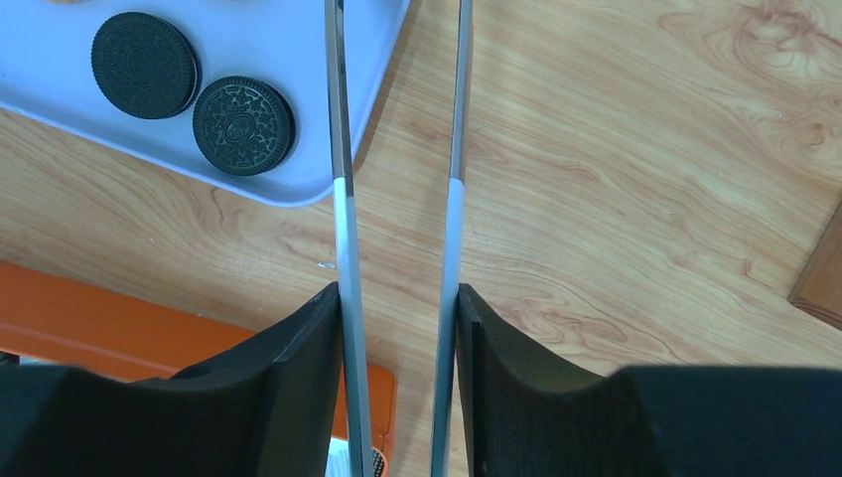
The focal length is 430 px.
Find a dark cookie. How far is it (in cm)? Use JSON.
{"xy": [243, 121], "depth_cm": 20.0}
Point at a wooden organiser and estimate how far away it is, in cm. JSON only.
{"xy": [74, 323], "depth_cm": 20.6}
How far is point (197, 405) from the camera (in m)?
0.047
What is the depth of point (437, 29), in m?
0.205
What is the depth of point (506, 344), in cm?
9.0
